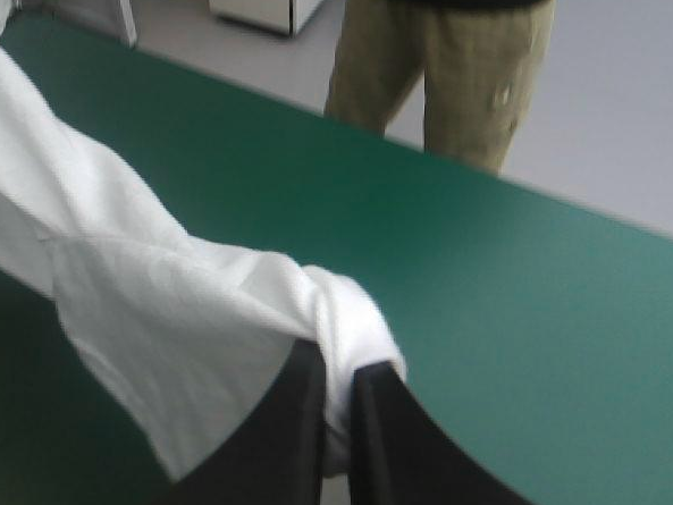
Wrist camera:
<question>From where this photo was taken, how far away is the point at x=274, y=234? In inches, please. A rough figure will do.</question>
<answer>26</answer>
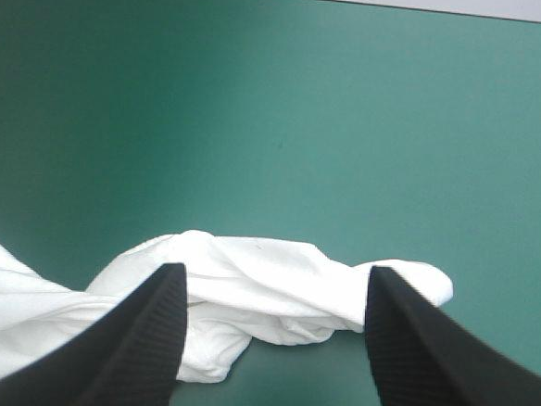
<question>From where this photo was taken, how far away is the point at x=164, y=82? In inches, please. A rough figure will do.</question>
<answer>14</answer>
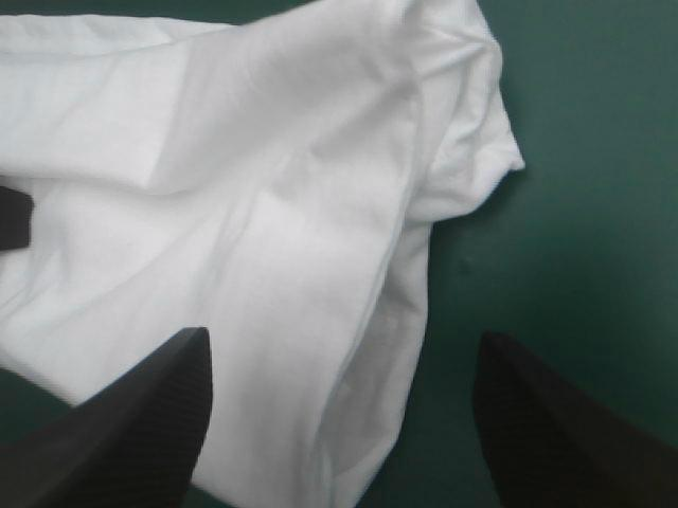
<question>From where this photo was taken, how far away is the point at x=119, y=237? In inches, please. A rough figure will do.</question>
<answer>9</answer>
